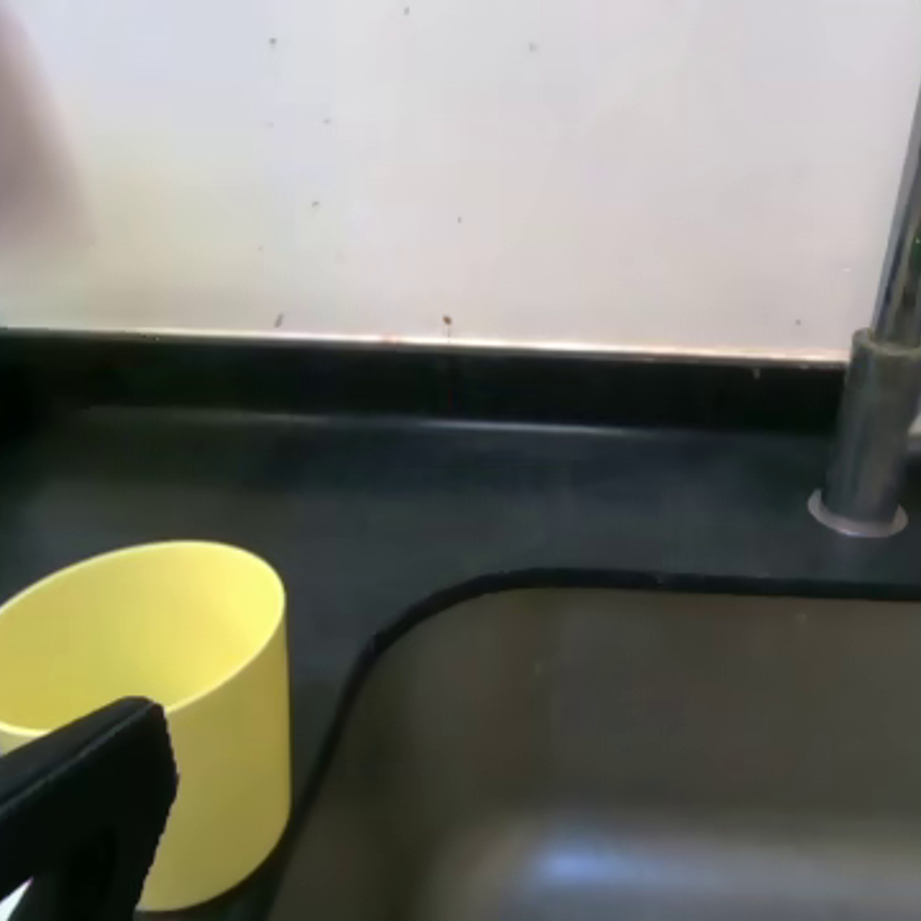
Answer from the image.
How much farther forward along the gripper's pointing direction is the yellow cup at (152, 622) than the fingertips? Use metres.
About 0.131 metres.

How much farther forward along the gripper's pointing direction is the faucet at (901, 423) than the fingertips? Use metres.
About 0.277 metres.

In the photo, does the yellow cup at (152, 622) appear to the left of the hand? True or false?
True.

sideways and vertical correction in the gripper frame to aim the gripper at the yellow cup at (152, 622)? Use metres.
Left 0.133 metres, down 0.087 metres.

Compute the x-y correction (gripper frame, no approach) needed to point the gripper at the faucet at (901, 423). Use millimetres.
Right 142 millimetres, down 85 millimetres.

